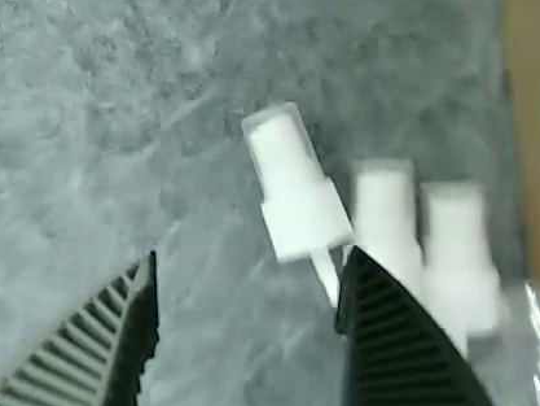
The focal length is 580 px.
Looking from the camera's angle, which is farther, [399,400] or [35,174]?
[35,174]

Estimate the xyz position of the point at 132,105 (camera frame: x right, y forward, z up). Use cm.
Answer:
(-4.0, 16.7, 2.8)

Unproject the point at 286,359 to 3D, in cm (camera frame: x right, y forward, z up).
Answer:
(0.5, 17.6, -4.7)

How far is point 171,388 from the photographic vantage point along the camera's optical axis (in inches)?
6.84

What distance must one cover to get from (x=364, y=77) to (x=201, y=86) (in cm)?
4.7

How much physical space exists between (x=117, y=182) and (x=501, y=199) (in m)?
0.11

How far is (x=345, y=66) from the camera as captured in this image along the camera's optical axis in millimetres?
171

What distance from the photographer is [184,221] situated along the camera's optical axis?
0.559ft

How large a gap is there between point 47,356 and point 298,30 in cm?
11.4

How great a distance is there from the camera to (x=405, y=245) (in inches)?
6.35

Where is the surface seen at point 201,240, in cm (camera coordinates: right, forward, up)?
(-2.0, 17.1, -1.1)

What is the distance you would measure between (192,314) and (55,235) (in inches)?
1.85

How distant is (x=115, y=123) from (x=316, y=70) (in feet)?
0.20

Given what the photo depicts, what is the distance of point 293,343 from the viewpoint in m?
0.17

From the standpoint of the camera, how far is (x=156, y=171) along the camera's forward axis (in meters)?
0.17

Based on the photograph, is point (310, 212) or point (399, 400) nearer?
point (399, 400)

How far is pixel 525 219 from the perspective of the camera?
0.18 meters

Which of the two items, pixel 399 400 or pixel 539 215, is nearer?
pixel 399 400

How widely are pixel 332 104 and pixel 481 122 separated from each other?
4.3cm

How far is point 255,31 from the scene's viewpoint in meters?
0.17

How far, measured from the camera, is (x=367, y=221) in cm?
16.1
